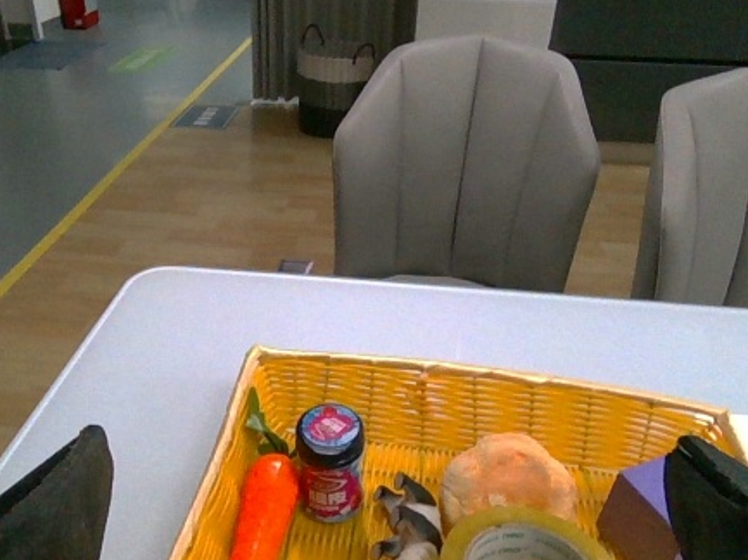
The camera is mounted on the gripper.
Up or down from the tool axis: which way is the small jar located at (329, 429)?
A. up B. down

B. down

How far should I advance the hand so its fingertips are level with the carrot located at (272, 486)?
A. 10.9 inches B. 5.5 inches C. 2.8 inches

A. 10.9 inches

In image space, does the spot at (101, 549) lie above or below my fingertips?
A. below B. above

A. below

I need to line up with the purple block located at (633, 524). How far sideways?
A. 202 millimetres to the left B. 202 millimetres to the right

B. 202 millimetres to the right

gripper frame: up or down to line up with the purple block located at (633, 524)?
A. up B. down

B. down

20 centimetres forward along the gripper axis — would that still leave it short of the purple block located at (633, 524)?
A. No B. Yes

B. Yes

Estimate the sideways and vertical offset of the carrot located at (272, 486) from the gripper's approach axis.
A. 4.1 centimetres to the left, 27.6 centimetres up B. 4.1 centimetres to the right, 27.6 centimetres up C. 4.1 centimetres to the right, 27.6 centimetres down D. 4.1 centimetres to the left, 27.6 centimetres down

D. 4.1 centimetres to the left, 27.6 centimetres down

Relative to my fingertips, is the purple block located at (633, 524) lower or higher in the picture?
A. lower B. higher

A. lower

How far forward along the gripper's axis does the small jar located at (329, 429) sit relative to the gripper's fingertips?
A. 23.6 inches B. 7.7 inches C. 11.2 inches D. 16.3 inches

C. 11.2 inches

